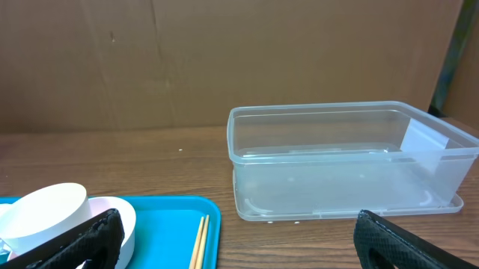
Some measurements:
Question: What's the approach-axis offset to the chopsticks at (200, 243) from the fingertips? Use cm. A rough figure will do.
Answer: ~14 centimetres

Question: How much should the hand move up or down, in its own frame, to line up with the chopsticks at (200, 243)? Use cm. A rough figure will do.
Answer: 18 centimetres down

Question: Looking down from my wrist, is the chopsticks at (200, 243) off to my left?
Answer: yes

